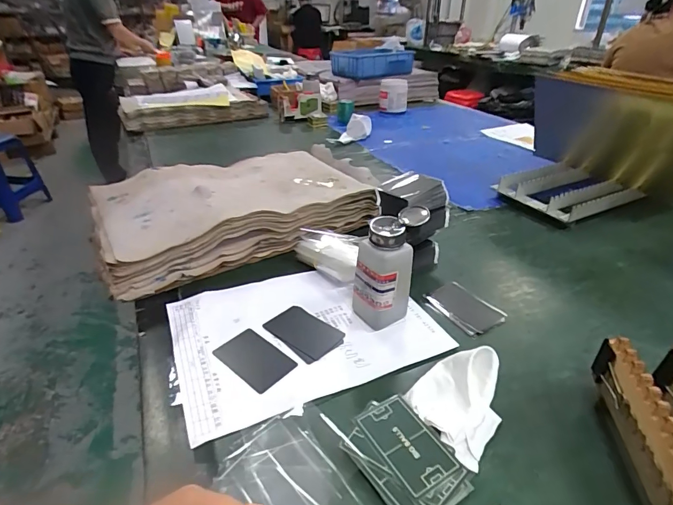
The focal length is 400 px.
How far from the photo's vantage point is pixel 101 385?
53.42 inches

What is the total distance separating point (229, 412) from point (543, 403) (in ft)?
1.003

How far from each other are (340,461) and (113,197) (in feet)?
1.772

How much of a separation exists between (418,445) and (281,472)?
0.384ft

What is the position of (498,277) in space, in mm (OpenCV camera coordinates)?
(225, 34, 561)

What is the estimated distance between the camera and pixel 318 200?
2.058ft

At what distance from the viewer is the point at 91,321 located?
1.606 metres

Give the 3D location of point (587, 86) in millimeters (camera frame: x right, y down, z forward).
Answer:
(506, -335, 812)

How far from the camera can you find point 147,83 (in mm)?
1397

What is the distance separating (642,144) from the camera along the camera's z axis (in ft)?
2.622

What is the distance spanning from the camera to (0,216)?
2207mm

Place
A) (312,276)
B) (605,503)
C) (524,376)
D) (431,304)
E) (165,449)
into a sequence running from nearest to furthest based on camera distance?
(605,503)
(165,449)
(524,376)
(431,304)
(312,276)

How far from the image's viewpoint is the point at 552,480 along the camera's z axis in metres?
0.334

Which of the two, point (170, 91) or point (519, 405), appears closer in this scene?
point (519, 405)

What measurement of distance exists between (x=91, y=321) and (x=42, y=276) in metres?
0.551

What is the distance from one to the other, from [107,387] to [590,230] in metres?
1.461

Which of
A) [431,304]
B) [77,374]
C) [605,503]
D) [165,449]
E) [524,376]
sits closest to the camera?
[605,503]

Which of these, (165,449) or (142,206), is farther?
(142,206)

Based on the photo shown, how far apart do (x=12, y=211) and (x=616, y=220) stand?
9.079 ft

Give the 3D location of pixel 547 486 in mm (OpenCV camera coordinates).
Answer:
(171, 190, 330)

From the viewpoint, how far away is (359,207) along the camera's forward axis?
0.673 metres

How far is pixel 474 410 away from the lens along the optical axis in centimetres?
36.6
